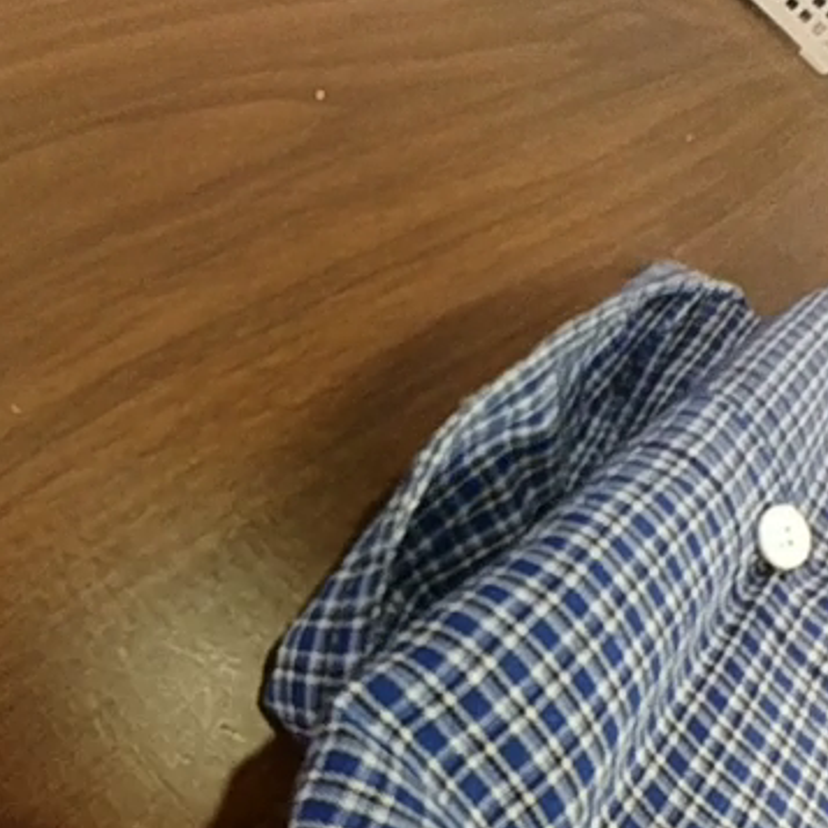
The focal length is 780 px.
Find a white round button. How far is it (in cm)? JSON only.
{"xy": [782, 525], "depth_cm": 16.8}
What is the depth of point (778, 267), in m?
0.258
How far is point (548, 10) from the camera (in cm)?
25.9
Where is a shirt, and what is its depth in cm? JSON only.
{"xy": [560, 692], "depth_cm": 11.4}
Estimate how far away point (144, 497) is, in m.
0.134
